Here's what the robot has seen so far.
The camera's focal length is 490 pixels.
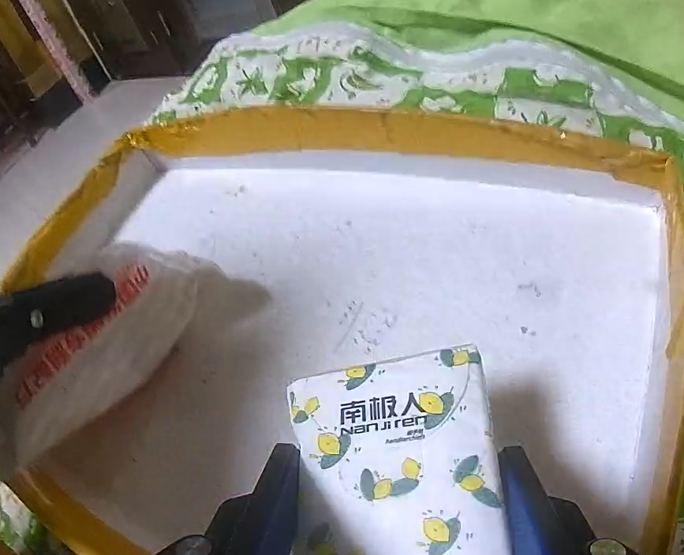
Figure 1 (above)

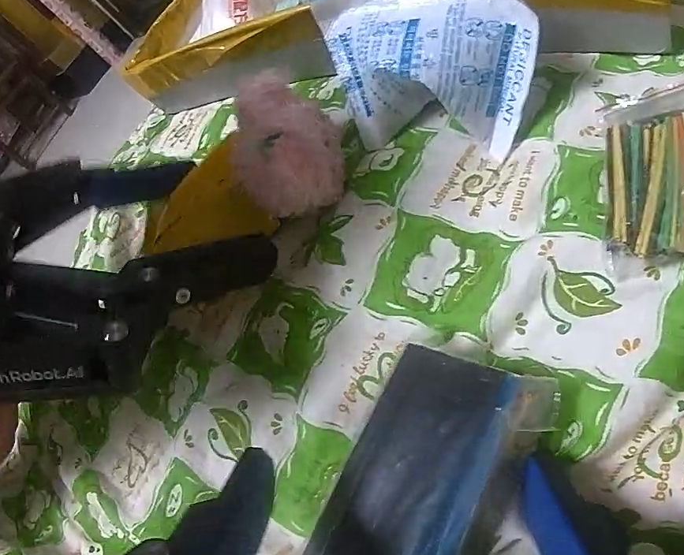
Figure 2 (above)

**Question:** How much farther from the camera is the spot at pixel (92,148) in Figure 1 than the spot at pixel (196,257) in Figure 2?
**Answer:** 158.9 cm.

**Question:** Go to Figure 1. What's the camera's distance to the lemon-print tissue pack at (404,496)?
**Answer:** 9.9 cm.

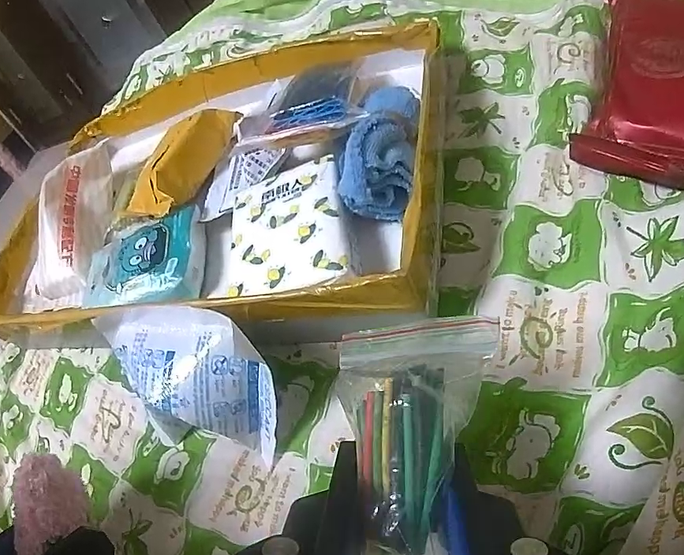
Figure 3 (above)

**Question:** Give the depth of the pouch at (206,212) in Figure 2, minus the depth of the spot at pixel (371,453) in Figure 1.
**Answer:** 6.6 cm.

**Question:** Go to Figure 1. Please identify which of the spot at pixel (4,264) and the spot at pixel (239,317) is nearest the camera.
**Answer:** The spot at pixel (239,317).

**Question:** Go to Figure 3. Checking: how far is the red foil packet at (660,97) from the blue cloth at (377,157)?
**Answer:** 13.4 cm.

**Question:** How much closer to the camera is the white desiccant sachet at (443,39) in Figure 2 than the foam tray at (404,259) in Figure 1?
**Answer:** 4.5 cm.

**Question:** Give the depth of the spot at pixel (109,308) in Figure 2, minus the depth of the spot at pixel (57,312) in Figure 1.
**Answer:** -2.8 cm.

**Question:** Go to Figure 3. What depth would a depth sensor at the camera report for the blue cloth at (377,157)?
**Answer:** 19.4 cm.

